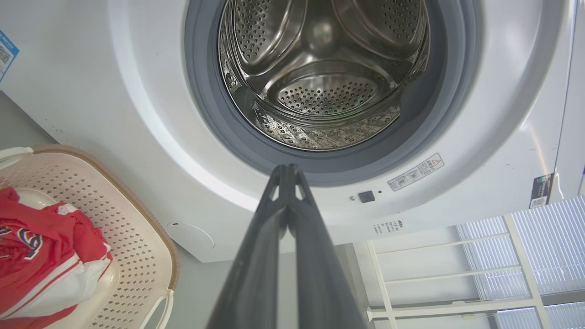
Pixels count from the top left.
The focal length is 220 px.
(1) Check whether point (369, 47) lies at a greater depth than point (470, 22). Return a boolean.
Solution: true
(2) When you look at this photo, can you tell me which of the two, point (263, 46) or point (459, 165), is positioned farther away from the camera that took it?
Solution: Point (263, 46) is further.
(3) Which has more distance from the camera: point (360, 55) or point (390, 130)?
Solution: That would be point (360, 55).
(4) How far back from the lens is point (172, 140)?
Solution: 36.4 centimetres, roughly.
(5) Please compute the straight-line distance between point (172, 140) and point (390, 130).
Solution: Roughly 34.6 centimetres in a straight line.
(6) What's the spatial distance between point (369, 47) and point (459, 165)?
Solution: 40.8 centimetres or so.
